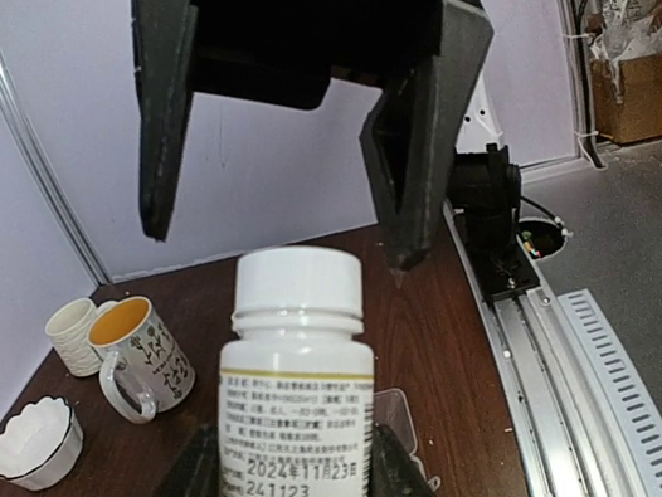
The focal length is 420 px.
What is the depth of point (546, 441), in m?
0.273
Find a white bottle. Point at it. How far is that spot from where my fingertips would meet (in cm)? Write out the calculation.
Where the fingertips would meet: at (293, 447), depth ≈ 9.3 cm
White bottle: at (297, 379), depth ≈ 7.3 cm
Ahead = object depth - fingertip depth = 7.3 - 9.3 = -2.0 cm
Right of the fingertips ≈ 0.1 cm
Down from the fingertips ≈ -2.6 cm
Straight-line distance = √(ahead² + right² + down²) = √((-2.0)² + 0.1² + (-2.6)²) = 3.3 cm
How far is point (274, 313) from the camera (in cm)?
8.0
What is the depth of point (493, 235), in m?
0.471
